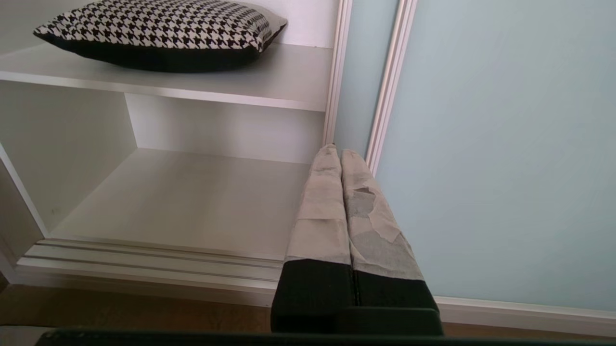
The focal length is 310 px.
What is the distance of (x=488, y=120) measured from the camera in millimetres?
509

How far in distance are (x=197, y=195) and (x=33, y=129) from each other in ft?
1.47

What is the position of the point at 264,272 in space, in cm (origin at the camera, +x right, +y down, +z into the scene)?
(-11.8, 25.3, 81.0)

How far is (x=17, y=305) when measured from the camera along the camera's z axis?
2.478 feet

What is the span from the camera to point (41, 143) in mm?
790

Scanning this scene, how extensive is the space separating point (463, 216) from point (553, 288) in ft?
1.17

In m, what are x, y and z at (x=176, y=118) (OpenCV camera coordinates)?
(-0.491, -0.209, 1.142)

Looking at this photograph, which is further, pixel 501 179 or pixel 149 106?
pixel 149 106

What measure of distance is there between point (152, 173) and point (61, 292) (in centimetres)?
44.2

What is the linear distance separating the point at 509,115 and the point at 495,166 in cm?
10.0

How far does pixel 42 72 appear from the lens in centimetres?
59.9

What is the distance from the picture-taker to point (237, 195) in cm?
104.3

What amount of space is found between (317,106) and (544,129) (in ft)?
1.28

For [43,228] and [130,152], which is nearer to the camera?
[43,228]

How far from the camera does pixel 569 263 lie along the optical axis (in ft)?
2.28

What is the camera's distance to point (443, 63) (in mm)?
461

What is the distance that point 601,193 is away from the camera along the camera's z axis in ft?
1.91

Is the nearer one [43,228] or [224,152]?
[43,228]

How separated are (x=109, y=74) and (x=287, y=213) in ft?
1.97

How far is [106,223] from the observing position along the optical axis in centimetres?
89.8

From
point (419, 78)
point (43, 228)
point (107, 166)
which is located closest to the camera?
point (419, 78)

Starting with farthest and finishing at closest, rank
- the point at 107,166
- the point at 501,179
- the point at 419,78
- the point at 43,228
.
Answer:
the point at 107,166 > the point at 43,228 > the point at 501,179 > the point at 419,78

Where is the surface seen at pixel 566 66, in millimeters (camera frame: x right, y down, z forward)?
(381, -162, 453)
